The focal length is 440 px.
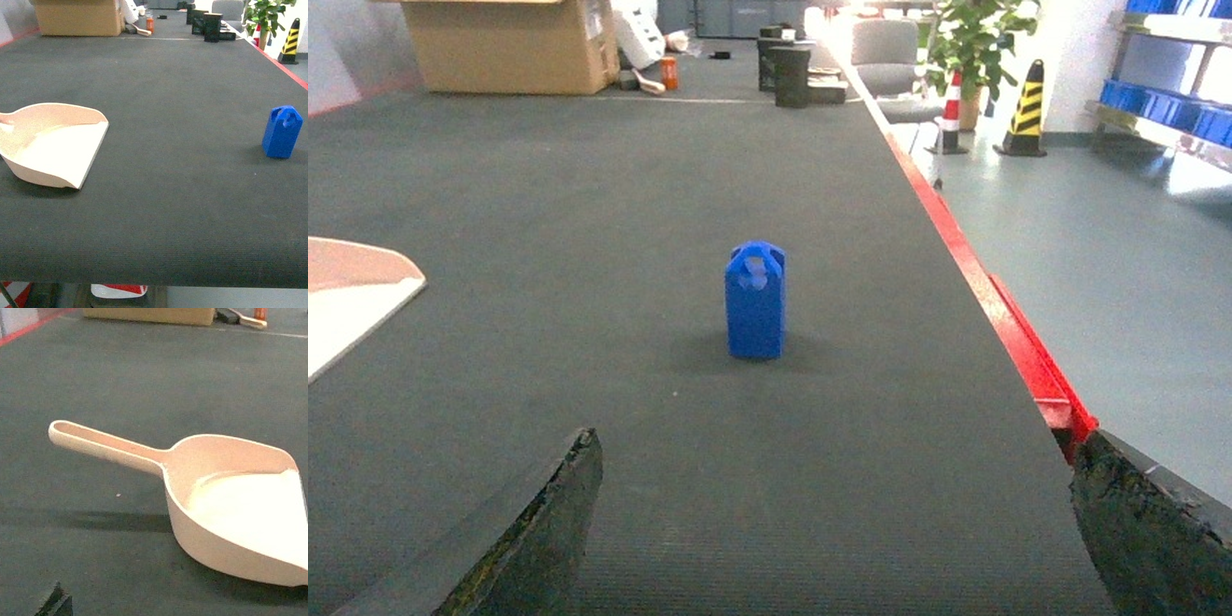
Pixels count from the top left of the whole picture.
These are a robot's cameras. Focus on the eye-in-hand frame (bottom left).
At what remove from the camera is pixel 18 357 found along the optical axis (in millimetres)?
1251

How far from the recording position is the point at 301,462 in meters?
0.618

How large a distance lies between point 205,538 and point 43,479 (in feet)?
0.912

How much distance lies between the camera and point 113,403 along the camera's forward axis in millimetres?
898

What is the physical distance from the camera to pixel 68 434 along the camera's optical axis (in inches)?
18.02

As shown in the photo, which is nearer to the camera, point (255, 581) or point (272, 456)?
point (255, 581)

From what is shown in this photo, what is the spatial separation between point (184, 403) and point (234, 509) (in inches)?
17.18

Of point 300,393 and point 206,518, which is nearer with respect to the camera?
point 206,518

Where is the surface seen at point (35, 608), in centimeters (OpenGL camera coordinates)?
(-2.4, -3.0, -9.1)

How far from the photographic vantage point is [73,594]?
39.3 cm

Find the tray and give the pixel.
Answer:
[236,506]

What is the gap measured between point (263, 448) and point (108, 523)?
0.759 feet

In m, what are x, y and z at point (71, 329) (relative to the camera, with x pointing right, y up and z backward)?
(-0.282, 0.467, -1.604)

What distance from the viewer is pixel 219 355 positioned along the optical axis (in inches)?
51.27

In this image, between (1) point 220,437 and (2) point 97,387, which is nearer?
(1) point 220,437

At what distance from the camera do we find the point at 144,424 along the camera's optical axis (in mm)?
781

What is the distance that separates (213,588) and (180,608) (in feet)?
0.125

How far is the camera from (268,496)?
51.9 cm
